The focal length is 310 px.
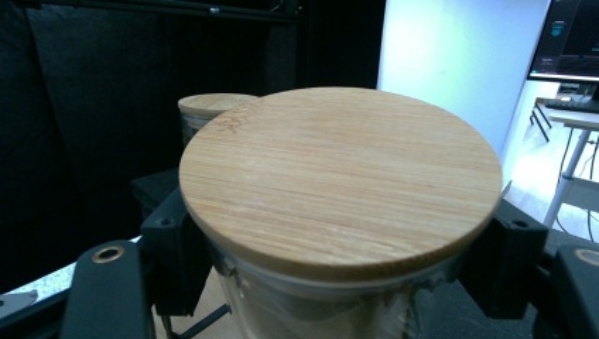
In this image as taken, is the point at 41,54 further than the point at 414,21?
No

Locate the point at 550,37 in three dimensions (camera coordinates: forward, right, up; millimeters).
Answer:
(1339, 1105, 578)

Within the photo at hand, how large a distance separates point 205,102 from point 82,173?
1057 mm

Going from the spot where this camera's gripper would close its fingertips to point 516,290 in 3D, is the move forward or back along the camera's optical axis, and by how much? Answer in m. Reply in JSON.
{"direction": "back", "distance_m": 0.043}

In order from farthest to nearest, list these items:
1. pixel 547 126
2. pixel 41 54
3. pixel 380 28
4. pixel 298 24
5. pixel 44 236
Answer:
pixel 547 126, pixel 380 28, pixel 298 24, pixel 44 236, pixel 41 54

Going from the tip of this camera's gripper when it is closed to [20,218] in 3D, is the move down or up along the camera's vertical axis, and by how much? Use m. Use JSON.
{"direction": "down", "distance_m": 0.148}

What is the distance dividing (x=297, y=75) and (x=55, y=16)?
94.9cm

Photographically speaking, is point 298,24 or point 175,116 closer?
point 175,116

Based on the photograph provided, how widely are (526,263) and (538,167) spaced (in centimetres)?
324.2

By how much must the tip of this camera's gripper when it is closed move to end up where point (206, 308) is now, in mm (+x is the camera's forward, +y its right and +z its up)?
(310, -135, -187)

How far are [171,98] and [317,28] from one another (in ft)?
2.43

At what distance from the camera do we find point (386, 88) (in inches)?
69.54

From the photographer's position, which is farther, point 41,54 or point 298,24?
point 298,24

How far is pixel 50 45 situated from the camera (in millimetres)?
890

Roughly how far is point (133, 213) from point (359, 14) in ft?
4.51

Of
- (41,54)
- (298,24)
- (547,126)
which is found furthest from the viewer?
(547,126)

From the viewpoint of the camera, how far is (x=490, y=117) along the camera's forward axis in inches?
59.29

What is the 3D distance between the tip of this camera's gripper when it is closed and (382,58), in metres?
1.76

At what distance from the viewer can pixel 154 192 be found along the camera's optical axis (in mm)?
276

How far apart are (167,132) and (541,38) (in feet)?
5.45

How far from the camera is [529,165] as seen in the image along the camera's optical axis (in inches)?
103.45

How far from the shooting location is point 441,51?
5.019 feet

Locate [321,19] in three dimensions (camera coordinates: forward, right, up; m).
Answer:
(1.441, 0.107, 0.706)

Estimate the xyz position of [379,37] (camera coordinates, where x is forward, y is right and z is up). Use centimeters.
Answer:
(158.8, 41.9, 68.3)

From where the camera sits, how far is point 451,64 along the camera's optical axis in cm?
152.7

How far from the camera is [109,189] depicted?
1130mm

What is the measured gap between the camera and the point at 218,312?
1.363 feet
